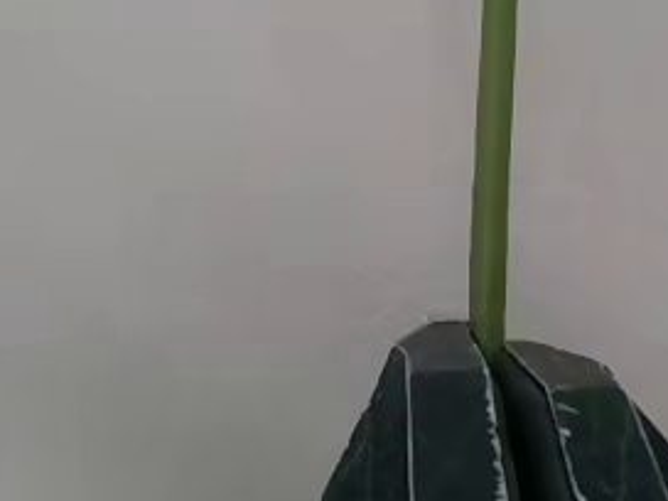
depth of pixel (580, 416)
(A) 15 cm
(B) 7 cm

(B) 7 cm

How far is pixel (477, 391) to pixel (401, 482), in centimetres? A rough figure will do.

1 cm

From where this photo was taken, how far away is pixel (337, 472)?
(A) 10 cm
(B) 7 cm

(B) 7 cm

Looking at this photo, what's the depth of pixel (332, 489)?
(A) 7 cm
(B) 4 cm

(A) 7 cm

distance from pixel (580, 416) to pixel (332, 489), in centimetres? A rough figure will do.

2 cm

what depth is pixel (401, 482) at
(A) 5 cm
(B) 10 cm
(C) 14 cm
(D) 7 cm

(D) 7 cm

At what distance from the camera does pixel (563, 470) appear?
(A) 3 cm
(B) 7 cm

(B) 7 cm

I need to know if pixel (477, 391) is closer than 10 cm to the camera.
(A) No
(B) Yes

(B) Yes

